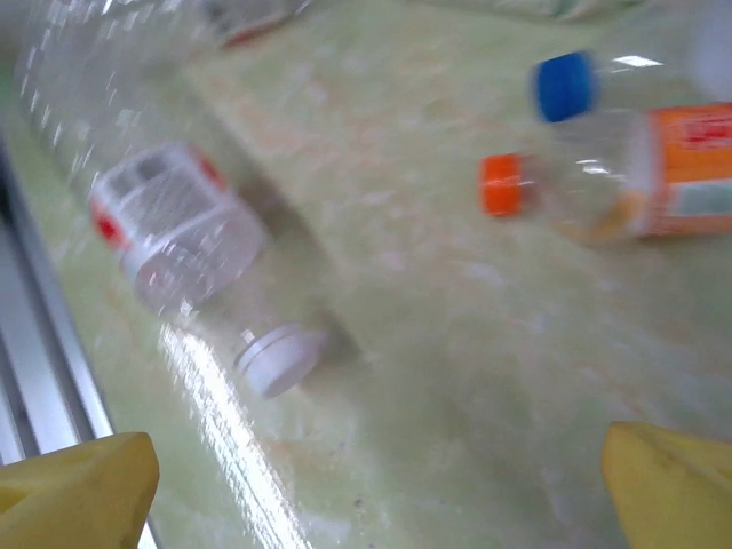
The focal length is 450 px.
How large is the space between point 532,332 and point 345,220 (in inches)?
4.47

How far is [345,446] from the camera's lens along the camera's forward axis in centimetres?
21.2

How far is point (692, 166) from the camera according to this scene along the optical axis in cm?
17.4

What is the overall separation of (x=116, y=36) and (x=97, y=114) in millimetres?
65

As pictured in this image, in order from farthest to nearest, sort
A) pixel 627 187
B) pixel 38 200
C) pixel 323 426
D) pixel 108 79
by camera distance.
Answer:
pixel 108 79
pixel 38 200
pixel 323 426
pixel 627 187

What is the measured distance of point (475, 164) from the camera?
0.248m

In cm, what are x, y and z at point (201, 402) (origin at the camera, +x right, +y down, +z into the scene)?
(-8.6, 6.5, 22.6)

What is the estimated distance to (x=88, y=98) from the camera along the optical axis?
29.8 cm

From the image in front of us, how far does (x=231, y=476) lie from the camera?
0.214 m

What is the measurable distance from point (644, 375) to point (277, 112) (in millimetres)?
247

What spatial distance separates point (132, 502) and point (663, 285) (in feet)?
0.768

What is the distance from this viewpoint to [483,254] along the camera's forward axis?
9.13 inches

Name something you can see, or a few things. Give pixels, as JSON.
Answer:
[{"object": "clear bottle", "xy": [172, 229]}]

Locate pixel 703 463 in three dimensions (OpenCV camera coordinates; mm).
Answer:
(53, 30, 70)

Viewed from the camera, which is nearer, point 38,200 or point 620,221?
point 620,221

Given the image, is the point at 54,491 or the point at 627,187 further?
the point at 627,187

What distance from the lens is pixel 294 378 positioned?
197 mm

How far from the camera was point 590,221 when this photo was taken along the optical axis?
0.230 metres
